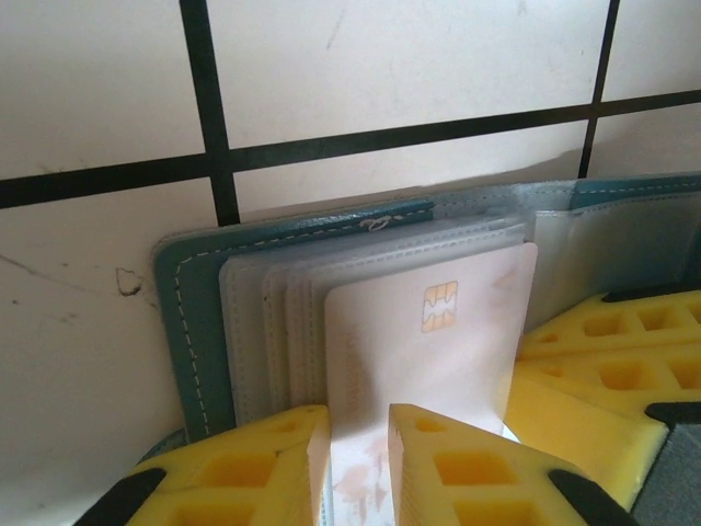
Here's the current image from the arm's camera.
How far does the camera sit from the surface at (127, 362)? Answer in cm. Roughly 7.7 centimetres.
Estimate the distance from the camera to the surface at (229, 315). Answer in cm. It's about 7.8 centimetres away.
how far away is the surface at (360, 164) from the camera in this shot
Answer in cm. I'd estimate 8.6 centimetres.
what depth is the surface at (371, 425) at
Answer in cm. The surface at (371, 425) sits about 9.8 centimetres away.
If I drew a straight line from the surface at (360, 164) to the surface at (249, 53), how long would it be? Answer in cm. About 2.9 centimetres, straight-line.
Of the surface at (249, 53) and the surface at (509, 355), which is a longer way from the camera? The surface at (509, 355) is more distant.
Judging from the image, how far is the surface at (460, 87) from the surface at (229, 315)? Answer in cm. It comes to 6.6 centimetres.
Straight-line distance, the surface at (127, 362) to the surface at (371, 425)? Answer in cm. Estimated: 5.3 centimetres.
